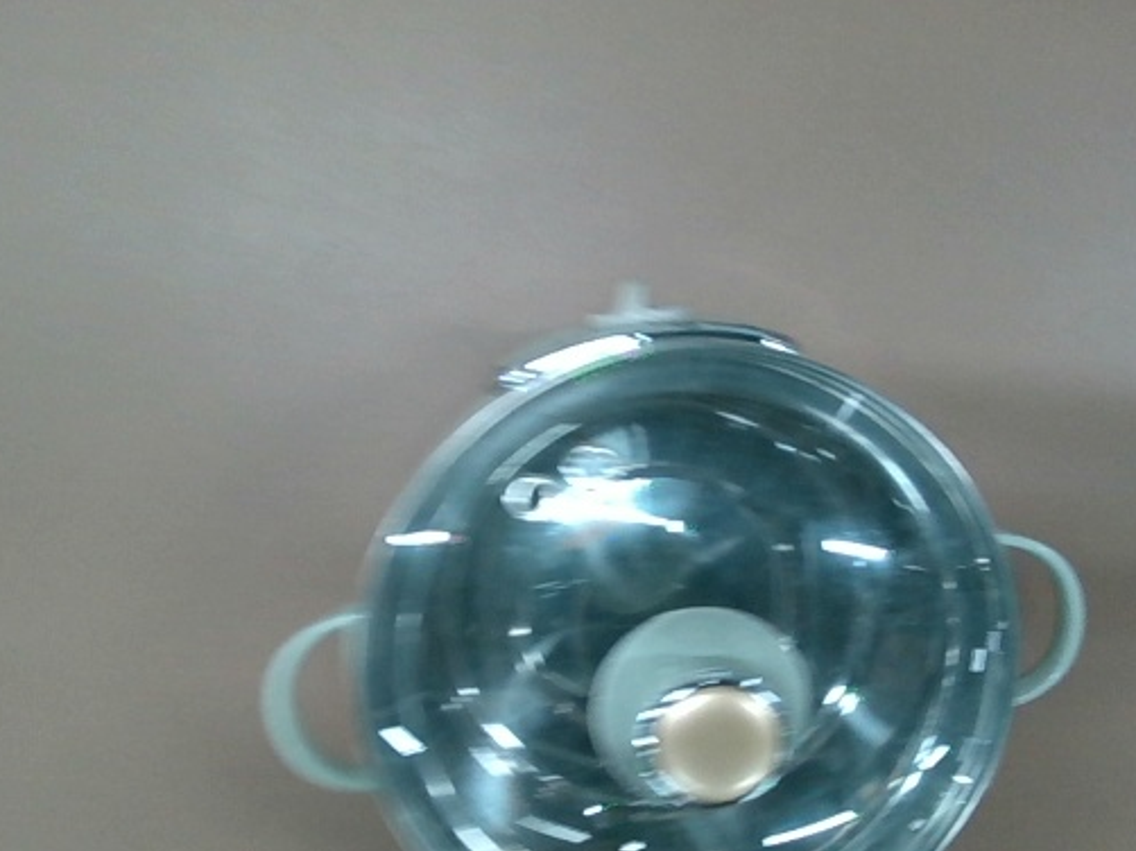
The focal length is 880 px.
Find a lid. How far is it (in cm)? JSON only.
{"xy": [723, 705], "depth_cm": 25.3}
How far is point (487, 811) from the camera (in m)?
0.349
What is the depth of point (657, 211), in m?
0.412
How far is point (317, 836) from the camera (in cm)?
47.1
